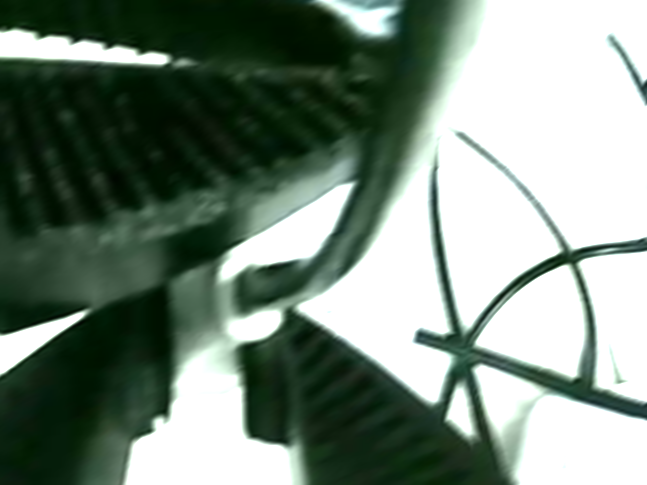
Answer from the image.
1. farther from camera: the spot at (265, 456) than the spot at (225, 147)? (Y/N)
Y.
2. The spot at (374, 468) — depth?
96mm.
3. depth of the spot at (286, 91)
92mm.
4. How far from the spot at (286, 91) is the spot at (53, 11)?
30mm.
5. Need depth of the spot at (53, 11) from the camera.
101mm.
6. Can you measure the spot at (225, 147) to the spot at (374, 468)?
35mm.
